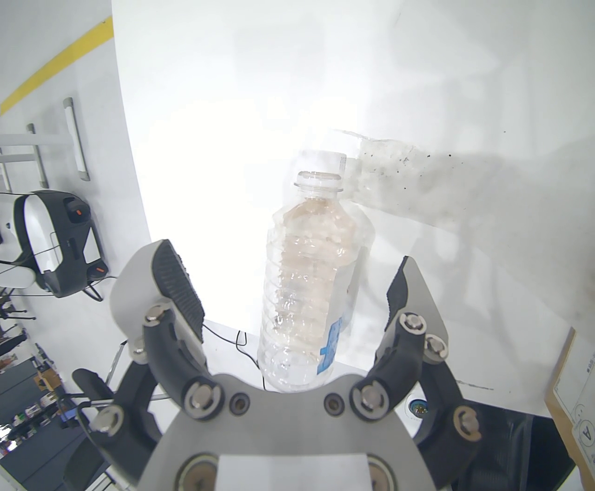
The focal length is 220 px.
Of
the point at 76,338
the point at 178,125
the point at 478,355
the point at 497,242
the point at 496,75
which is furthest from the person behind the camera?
the point at 76,338

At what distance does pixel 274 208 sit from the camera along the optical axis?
0.197 metres

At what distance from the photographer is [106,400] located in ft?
3.716

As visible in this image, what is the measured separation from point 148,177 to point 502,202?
1.053 ft

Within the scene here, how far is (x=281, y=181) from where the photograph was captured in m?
0.186

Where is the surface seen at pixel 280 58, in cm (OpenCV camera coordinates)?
(-0.7, -13.8, 15.6)

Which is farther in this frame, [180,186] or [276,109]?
[180,186]

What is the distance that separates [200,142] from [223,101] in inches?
1.73

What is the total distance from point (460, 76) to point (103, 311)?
7.945 ft

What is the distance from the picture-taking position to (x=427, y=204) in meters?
0.148

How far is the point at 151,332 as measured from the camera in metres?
0.074

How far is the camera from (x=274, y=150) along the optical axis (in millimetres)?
180

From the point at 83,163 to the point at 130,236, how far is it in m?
0.532

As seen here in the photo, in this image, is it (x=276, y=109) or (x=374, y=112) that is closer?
(x=374, y=112)

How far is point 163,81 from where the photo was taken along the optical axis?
0.658ft

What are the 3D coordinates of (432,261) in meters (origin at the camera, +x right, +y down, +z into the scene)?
(0.103, 0.010, 0.158)

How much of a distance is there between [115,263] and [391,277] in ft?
6.055

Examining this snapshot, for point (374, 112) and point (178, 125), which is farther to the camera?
point (178, 125)

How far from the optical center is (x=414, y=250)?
0.528 feet

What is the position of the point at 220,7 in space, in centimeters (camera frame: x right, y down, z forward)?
(-5.4, -18.8, 15.9)

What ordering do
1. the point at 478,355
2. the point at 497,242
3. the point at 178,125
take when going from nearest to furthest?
1. the point at 497,242
2. the point at 478,355
3. the point at 178,125

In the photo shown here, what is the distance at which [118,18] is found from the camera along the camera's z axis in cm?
19.7

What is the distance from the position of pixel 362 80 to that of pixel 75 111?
181.1 centimetres
